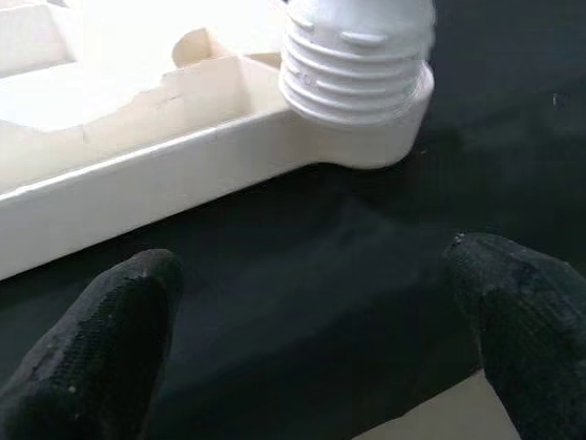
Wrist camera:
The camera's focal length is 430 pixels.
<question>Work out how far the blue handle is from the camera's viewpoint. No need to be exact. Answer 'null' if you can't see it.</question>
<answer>null</answer>
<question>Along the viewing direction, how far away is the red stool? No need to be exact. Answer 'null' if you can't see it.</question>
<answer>null</answer>
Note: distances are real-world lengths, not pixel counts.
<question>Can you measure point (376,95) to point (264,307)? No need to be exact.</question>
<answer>4 in</answer>
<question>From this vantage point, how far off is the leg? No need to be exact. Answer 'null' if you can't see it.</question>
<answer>6 in</answer>
